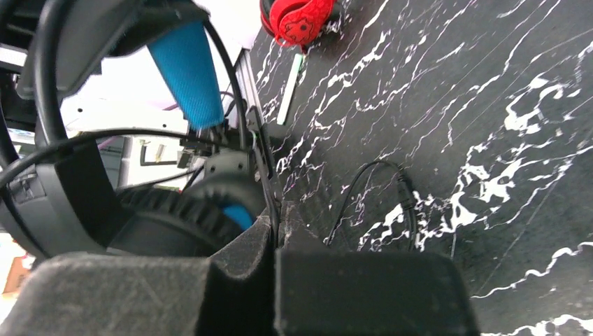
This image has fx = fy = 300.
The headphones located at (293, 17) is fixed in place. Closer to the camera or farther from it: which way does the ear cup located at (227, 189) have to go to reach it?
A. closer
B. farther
B
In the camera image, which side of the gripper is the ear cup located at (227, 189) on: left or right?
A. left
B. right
A
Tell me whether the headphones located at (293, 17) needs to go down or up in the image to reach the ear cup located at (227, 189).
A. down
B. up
A
